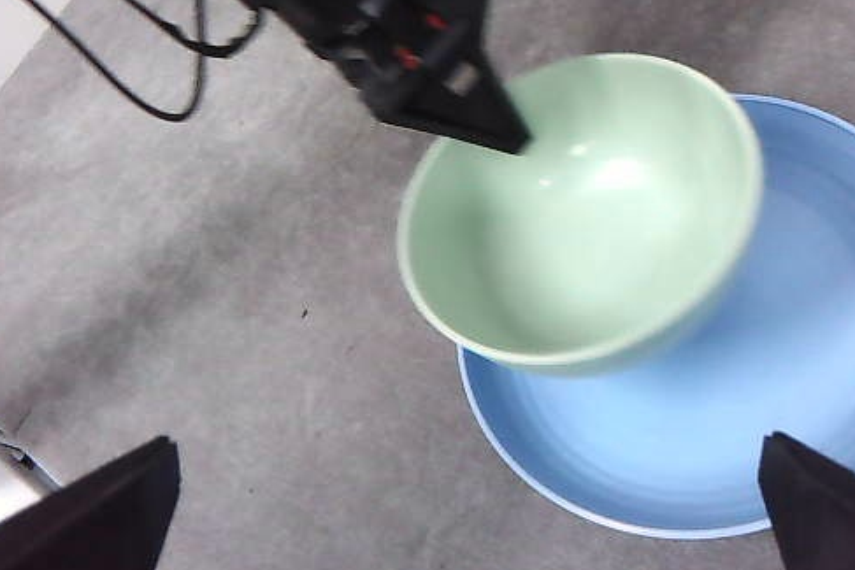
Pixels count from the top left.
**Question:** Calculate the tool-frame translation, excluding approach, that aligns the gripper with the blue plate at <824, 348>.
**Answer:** Right 139 millimeters, down 69 millimeters.

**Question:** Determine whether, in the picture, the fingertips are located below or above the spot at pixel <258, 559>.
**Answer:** Above.

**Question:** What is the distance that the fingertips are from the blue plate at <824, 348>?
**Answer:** 234 millimeters.

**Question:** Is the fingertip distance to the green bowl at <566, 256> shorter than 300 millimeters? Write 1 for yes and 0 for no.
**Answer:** 1

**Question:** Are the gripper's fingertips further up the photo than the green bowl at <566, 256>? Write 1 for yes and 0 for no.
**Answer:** 0.

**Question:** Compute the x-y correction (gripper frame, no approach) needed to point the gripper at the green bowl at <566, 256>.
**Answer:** Right 41 millimeters, down 44 millimeters.

